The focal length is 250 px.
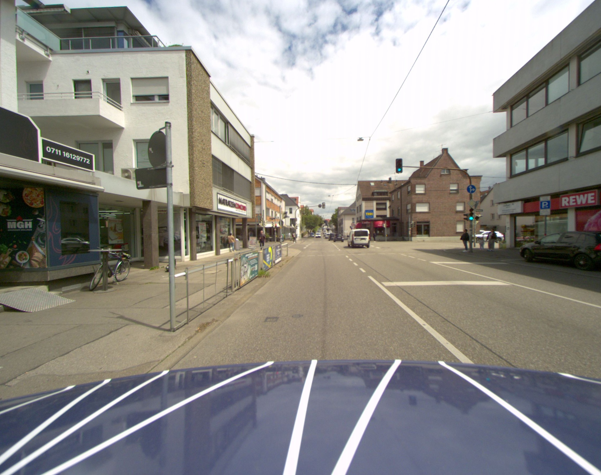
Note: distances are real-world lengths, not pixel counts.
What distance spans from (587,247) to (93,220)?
638 inches

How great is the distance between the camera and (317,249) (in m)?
24.2

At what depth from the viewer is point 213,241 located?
17082 millimetres

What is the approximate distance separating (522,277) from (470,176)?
36.0 meters

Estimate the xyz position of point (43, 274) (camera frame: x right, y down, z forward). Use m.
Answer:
(-5.98, 0.86, 6.21)

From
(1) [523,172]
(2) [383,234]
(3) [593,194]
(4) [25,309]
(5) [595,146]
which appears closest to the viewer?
(4) [25,309]

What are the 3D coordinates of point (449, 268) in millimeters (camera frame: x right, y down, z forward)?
(6412, 1339, 10203)

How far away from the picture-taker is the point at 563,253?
925 cm

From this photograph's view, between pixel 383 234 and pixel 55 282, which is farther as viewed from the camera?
pixel 383 234

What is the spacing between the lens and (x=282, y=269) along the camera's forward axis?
11639mm

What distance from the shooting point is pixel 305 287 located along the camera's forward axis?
7786mm

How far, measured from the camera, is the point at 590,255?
821 cm

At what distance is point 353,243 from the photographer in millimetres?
23714

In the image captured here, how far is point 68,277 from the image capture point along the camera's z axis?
266 inches

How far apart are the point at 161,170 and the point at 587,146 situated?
65.0ft

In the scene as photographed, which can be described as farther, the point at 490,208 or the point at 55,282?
the point at 490,208

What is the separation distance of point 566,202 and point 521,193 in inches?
129

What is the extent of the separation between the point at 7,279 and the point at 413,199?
40.8 m

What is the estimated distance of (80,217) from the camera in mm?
7124

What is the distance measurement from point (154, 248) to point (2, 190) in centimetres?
526

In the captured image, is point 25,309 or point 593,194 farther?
point 593,194

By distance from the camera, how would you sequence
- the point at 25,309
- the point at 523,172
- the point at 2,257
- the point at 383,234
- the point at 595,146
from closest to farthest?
the point at 25,309, the point at 2,257, the point at 595,146, the point at 523,172, the point at 383,234

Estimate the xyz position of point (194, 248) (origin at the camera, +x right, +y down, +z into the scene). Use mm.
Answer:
(-5719, 601, 13924)
